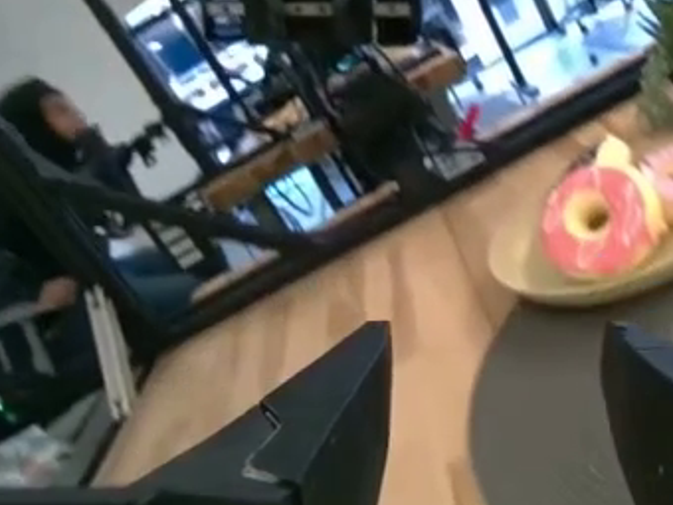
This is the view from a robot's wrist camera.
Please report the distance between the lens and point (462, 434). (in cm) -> Roughly 36.2 centimetres.
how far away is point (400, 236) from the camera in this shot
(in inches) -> Roughly 27.2 inches from the viewpoint.
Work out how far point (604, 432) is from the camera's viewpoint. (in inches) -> Somewhere near 11.7 inches.
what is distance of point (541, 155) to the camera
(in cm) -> It's 67.3 centimetres away.
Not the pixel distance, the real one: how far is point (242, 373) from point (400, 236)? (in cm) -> Estimated: 21.4 centimetres.
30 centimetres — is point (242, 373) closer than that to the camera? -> No.
